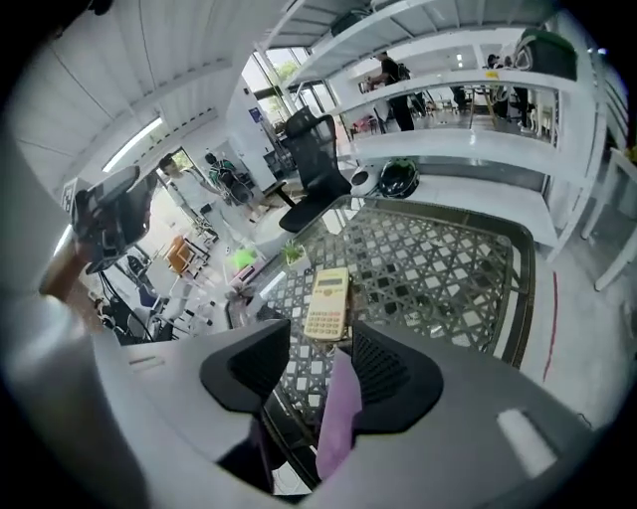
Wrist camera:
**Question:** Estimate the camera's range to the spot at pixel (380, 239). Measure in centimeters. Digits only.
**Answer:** 37.2

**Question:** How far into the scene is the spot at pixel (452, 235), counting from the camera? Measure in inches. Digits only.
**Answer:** 10.8

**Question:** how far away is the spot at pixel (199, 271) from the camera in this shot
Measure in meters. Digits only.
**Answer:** 2.589

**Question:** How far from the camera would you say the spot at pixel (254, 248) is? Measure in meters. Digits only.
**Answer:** 1.639

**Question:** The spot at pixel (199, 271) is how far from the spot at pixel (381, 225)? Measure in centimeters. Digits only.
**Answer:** 349.4

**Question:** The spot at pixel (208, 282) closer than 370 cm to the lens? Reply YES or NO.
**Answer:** YES

